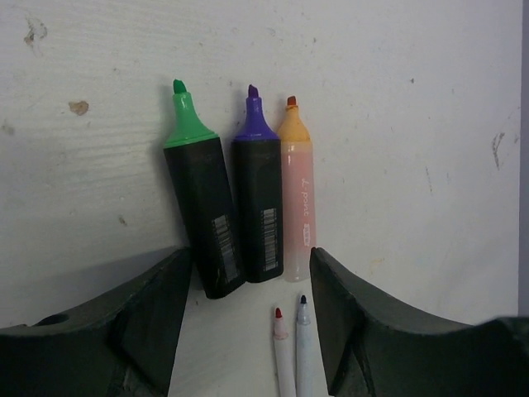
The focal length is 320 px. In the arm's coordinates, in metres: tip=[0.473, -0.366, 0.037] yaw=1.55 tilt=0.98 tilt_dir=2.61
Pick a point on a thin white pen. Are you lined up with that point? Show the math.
Thin white pen: pixel (282, 343)
Where the gripper would land if lowered vertically: (239, 250)
Error right in the picture ≈ 0.036 m
Error up in the picture ≈ -0.060 m
Picture right, in the arm's axes = (cos(yaw), sin(yaw)) = (cos(1.55), sin(1.55)) = (0.021, 1.000)
Picture up, in the arm's axes = (-sin(yaw), cos(yaw)) = (-1.000, 0.021)
Move = error right × picture right + error up × picture up = 0.036 × (0.021, 1.000) + (-0.060) × (-1.000, 0.021) = (0.061, 0.035) m
Goal = tip + move = (0.473, -0.366) + (0.061, 0.035) = (0.534, -0.331) m
Length of the move = √(0.061² + 0.035²) = 0.070 m
Lined up (within 0.02 m)? 0.070 ≥ 0.02, so no
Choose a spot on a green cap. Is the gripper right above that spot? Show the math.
Green cap: pixel (190, 131)
Where the gripper would land if lowered vertically: (239, 250)
Error right in the picture ≈ -0.027 m
Error up in the picture ≈ 0.054 m
Picture right, in the arm's axes = (cos(yaw), sin(yaw)) = (cos(1.55), sin(1.55)) = (0.021, 1.000)
Picture up, in the arm's axes = (-sin(yaw), cos(yaw)) = (-1.000, 0.021)
Move = error right × picture right + error up × picture up = -0.027 × (0.021, 1.000) + 0.054 × (-1.000, 0.021) = (-0.055, -0.026) m
Goal = tip + move = (0.473, -0.366) + (-0.055, -0.026) = (0.418, -0.392) m
Length of the move = √((-0.055)² + (-0.026)²) = 0.061 m
Lined up (within 0.02 m)? 0.061 ≥ 0.02, so no
